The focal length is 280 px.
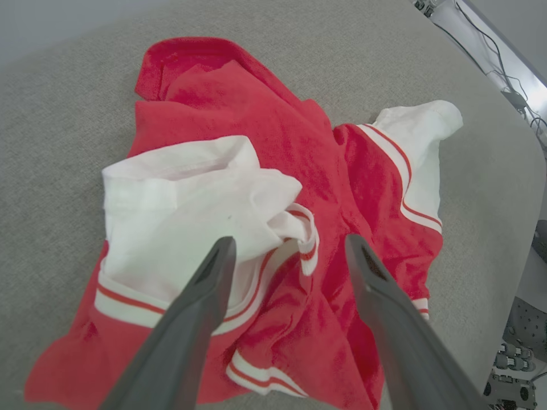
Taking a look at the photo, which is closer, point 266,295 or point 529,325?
point 266,295

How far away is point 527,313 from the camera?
620mm

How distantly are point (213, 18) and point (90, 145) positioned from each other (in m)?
0.18

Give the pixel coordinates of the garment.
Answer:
[251, 216]

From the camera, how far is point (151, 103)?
0.505 feet

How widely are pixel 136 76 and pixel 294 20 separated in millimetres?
185

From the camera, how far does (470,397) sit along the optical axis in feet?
0.16

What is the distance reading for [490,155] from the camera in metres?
0.33

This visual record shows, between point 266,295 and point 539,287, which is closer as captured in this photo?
point 266,295

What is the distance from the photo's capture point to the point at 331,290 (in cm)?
16.8

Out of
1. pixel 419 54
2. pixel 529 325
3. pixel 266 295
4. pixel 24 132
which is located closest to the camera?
pixel 266 295

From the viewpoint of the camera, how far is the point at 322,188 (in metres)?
0.18

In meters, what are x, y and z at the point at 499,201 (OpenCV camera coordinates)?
(0.271, -0.004, 0.310)

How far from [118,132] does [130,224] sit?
0.355 feet

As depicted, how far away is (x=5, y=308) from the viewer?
0.511 ft

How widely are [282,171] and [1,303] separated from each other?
0.565 feet

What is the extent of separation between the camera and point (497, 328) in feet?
0.87

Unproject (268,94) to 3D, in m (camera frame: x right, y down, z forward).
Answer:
(-0.003, -0.070, 0.176)
